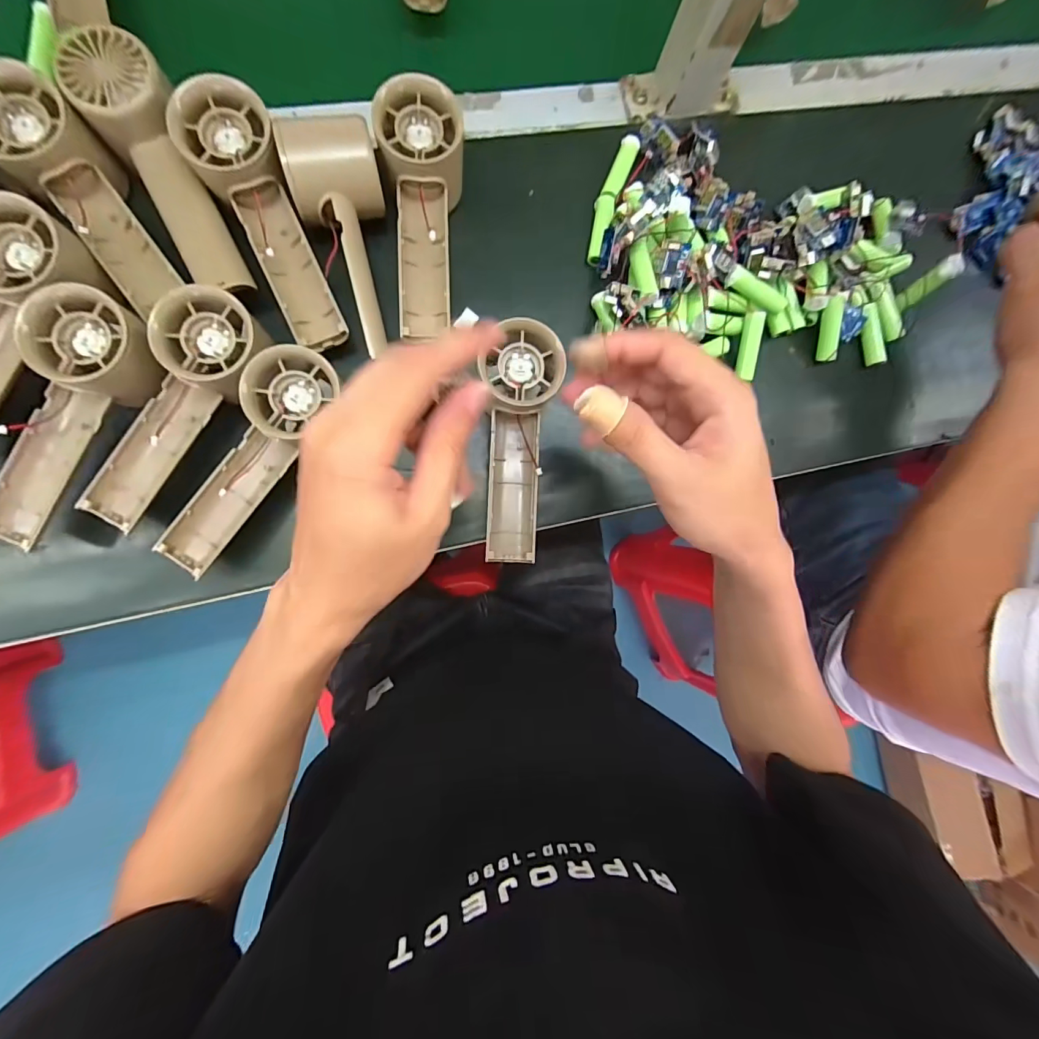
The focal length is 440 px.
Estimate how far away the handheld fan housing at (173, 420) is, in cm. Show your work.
Edges: (231, 294), (89, 513)
Actual size ≈ 15.8 cm
Apparent size = √((231 - 89)² + (513 - 294)²) = 261 px
Depth = focal length · actual size / apparent size = 440 · 15.8 / 261 = 26.6 cm
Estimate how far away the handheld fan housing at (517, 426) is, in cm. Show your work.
Edges: (522, 317), (522, 564)
Actual size ≈ 16.7 cm
Apparent size = 564 - 317 = 247 px
Depth = focal length · actual size / apparent size = 440 · 16.7 / 247 = 29.7 cm
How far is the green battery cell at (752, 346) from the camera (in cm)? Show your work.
Edges: (757, 309), (742, 380)
Actual size ≈ 5.7 cm
Apparent size = √((757 - 742)² + (380 - 309)²) = 73 px
Depth = focal length · actual size / apparent size = 440 · 5.7 / 73 = 34.4 cm
